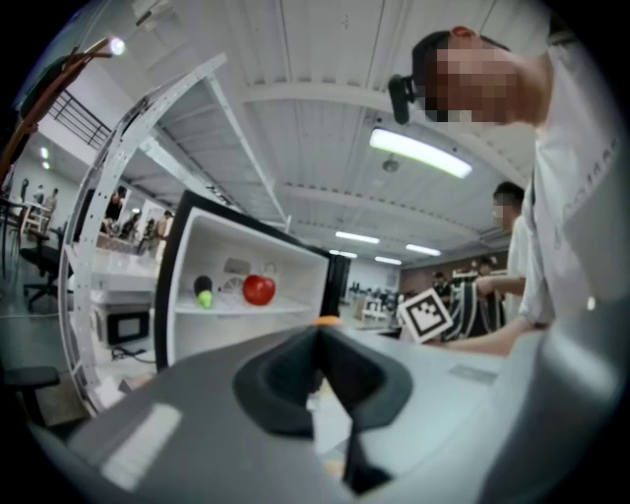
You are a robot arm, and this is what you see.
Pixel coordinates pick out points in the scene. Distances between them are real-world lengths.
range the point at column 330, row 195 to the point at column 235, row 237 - 281.3cm
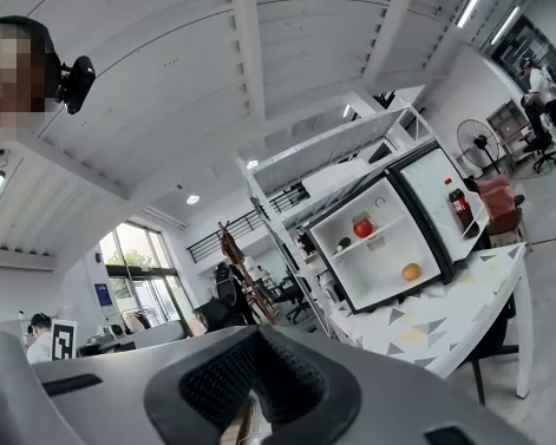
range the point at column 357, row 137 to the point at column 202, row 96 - 160.3cm
